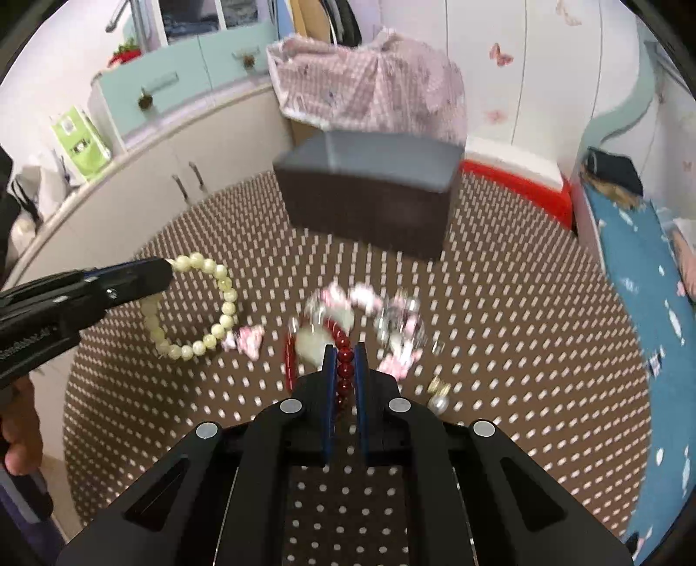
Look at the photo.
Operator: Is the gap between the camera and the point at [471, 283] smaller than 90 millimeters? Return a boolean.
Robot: False
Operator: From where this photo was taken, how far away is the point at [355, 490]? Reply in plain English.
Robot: I'd say 112 millimeters.
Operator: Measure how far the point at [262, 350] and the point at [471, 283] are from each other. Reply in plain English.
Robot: My estimate is 158 millimeters.
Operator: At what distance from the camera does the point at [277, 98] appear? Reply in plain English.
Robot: The point at [277, 98] sits about 810 millimeters away.
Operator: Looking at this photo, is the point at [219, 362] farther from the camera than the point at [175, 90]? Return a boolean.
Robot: False
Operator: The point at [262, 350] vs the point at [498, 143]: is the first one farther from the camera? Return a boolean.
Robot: False
